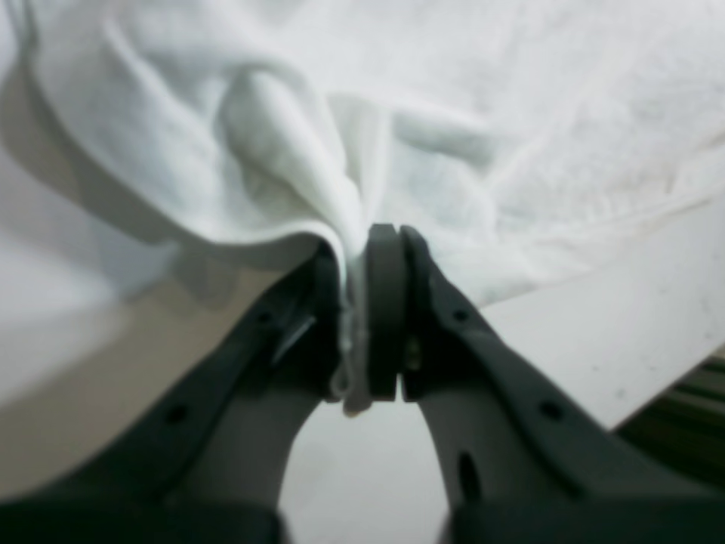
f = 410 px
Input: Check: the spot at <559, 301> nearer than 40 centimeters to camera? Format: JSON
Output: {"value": true}
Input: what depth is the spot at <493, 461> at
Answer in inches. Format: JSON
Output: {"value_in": 2.6}
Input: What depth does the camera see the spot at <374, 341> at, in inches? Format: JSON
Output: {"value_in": 3.7}
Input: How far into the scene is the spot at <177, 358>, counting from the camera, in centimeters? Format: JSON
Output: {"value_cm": 12.2}
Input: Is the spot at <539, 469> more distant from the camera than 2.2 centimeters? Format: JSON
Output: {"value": true}
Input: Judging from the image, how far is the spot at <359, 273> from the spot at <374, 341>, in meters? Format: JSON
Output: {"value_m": 0.017}
